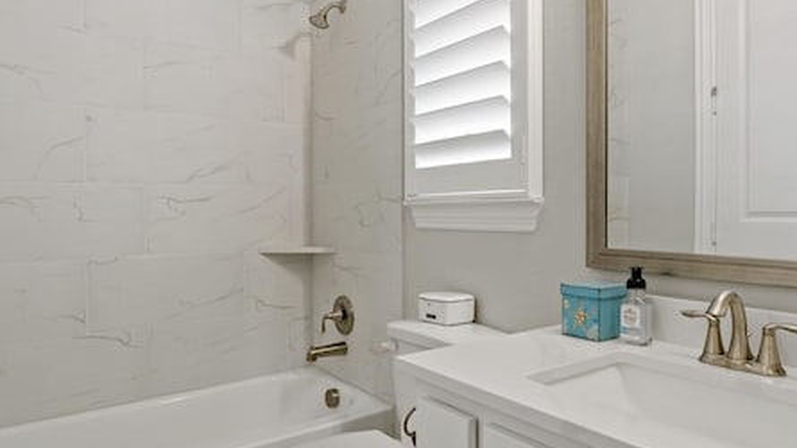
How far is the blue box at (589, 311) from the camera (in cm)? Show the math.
Opposite edges: (559, 291), (626, 291)
Real size ~ 14.0 cm
Size in pixels = 626 - 559 = 67 px
Focal length ~ 580 px
Distance = focal length * real size / size in pixels = 580 * 14.0 / 67 = 121.2 cm
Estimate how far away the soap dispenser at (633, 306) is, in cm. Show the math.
Opposite edges: (636, 266), (636, 344)
Real size ~ 15.7 cm
Size in pixels = 344 - 266 = 78 px
Distance = focal length * real size / size in pixels = 580 * 15.7 / 78 = 116.7 cm
